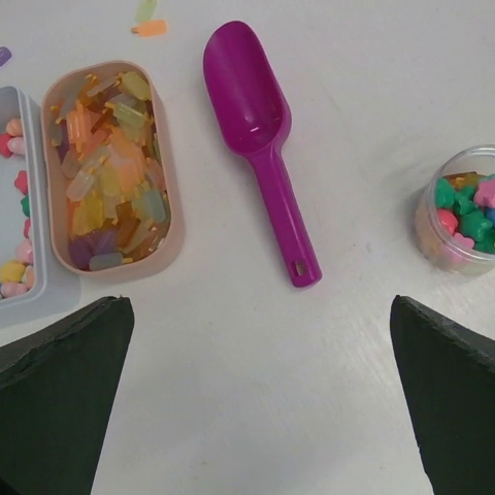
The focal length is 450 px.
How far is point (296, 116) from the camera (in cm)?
40.6
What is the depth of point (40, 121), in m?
0.385
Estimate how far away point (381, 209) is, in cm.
37.4
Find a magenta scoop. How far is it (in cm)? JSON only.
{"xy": [252, 110], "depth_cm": 36.6}
